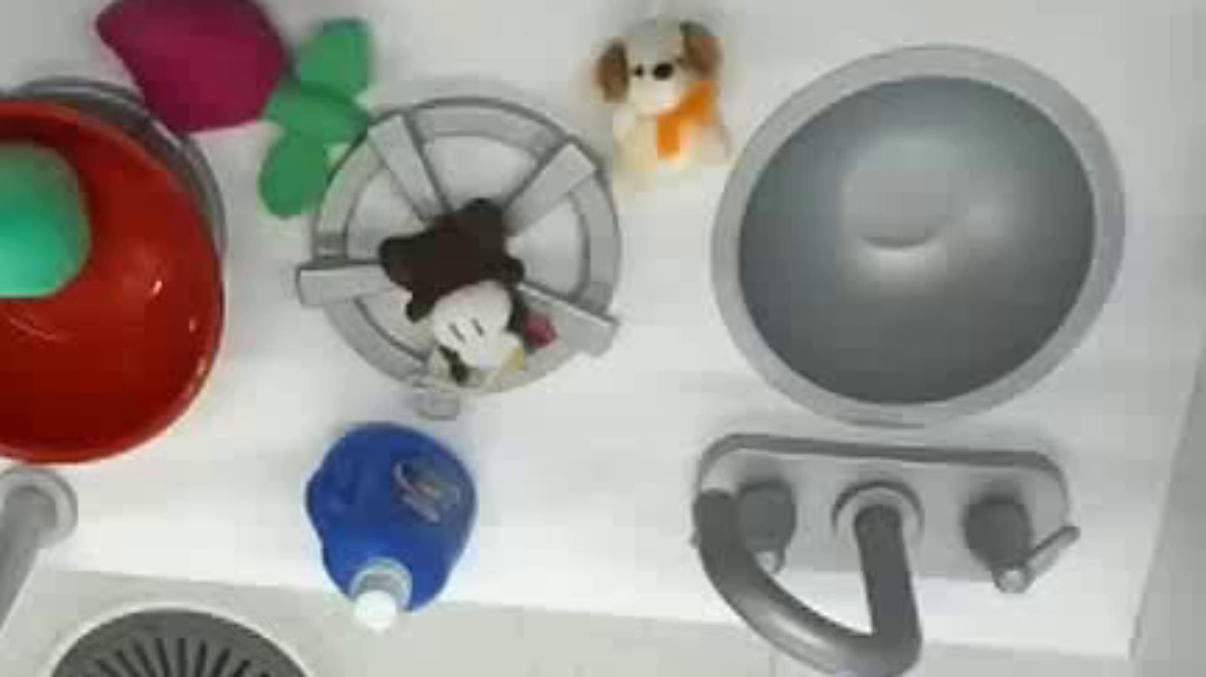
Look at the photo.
Query: Is the width of the sink at (917, 249) too great for fingers that open to 33 cm?
Result: no
Query: Quick one: in the image, is the toy right of the sink at (917, 249) or left of it?
Result: left
